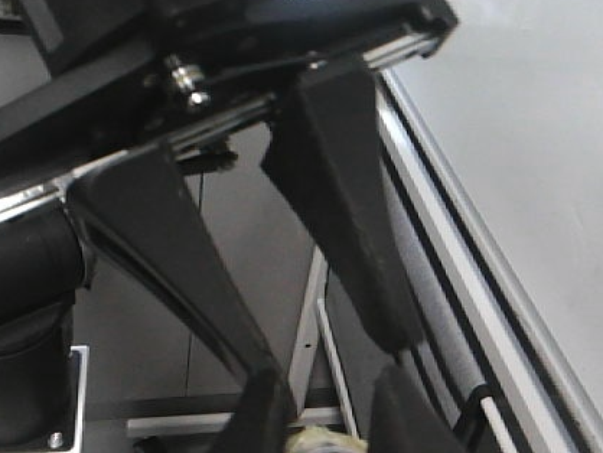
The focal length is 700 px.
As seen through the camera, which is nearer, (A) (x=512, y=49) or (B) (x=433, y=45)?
(B) (x=433, y=45)

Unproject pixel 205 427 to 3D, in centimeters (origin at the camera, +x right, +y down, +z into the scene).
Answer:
(-16.4, 34.5, 121.9)

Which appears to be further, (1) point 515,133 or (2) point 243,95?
(1) point 515,133

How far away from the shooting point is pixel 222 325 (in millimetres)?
155

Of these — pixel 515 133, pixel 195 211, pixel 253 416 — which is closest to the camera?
pixel 253 416

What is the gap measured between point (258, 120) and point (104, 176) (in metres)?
0.056

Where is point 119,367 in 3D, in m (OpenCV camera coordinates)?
(-0.284, 0.220, 1.120)

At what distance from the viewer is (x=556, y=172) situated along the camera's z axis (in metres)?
0.445

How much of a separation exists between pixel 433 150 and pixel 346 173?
0.465 metres

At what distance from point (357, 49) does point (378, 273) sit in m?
0.060

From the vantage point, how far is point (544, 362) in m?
0.447

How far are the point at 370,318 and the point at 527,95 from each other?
1.108 ft

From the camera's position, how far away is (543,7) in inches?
18.30

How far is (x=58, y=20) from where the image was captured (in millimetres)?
164

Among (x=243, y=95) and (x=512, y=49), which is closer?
(x=243, y=95)

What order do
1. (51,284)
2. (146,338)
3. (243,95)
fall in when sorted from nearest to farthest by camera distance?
(243,95) → (51,284) → (146,338)

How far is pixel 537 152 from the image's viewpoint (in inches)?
18.40

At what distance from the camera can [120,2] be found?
156 millimetres

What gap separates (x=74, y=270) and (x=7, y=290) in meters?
0.032

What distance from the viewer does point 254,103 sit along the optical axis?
191mm

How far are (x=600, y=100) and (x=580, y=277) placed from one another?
0.105 metres

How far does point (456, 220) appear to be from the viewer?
24.07 inches

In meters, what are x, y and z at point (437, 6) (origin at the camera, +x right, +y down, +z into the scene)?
(0.038, -0.062, 0.198)
